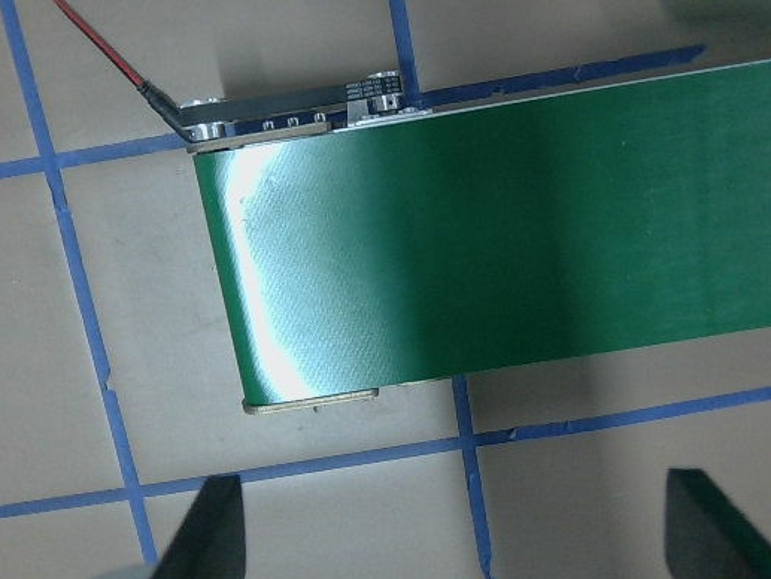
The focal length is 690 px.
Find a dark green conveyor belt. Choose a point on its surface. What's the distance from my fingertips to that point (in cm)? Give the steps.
Where the fingertips would meet: at (448, 488), depth ≈ 16.0 cm
Dark green conveyor belt: at (691, 206), depth ≈ 38.3 cm
Forward = object depth - fingertip depth = 38.3 - 16.0 = 22.3 cm
Right of the fingertips ≈ 15.2 cm
Down from the fingertips ≈ -7.6 cm
Distance = √(forward² + right² + down²) = √(22.3² + 15.2² + (-7.6)²) = 28.0 cm
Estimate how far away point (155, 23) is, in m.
0.431
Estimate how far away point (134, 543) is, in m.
0.502
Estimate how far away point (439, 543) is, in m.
0.503
